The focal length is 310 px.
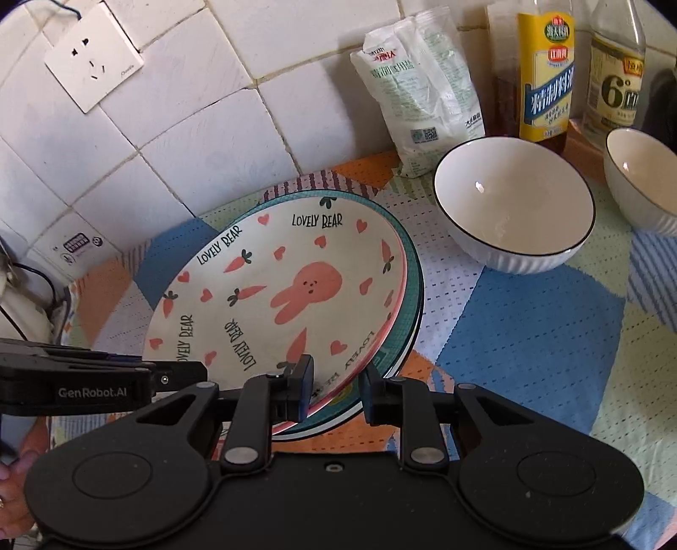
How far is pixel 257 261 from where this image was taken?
0.231m

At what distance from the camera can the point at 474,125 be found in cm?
24.0

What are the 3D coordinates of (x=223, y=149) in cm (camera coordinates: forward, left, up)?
(29.5, 11.6, 15.4)

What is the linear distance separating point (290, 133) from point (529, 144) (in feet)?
0.739

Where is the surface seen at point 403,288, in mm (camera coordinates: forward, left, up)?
(147, -33, 3)

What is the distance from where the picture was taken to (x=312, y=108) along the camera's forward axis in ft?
0.883

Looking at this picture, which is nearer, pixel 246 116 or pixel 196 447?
pixel 196 447

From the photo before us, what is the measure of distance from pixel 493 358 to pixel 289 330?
13.5cm

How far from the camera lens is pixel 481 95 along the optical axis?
235mm

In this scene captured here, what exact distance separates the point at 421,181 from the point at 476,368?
0.595 ft

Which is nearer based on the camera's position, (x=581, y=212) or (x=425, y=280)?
(x=581, y=212)

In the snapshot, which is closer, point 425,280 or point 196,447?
point 196,447

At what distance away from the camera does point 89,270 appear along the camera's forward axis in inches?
16.17

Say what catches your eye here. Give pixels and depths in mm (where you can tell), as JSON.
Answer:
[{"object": "wall socket", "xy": [92, 63]}, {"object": "teal-rimmed plate", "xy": [406, 321], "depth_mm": 152}, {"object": "white bag", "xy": [423, 89], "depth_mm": 211}]

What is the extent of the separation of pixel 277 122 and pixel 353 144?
84mm

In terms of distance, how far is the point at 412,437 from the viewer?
64mm

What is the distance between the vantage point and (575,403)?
0.153m

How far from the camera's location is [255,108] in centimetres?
26.0
